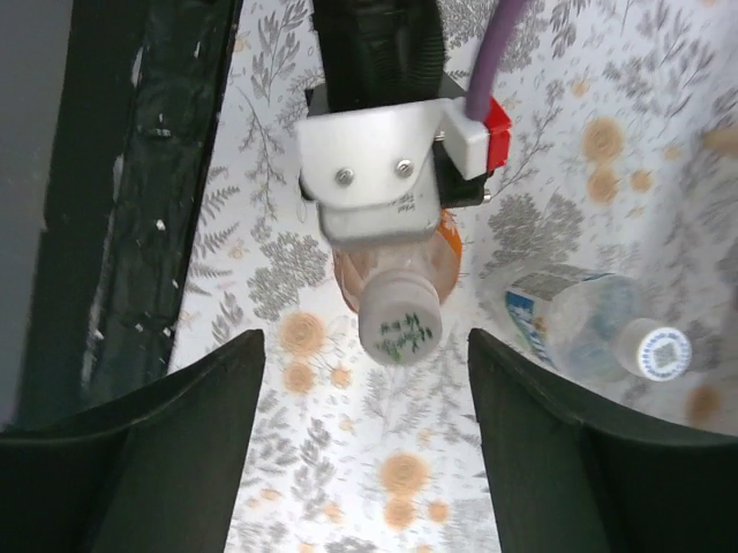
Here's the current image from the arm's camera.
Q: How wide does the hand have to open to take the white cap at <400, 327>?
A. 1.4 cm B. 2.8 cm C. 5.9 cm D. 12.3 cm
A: B. 2.8 cm
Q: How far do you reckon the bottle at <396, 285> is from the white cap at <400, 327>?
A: 1.6 cm.
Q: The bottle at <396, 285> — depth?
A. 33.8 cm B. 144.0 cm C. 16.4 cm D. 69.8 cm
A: C. 16.4 cm
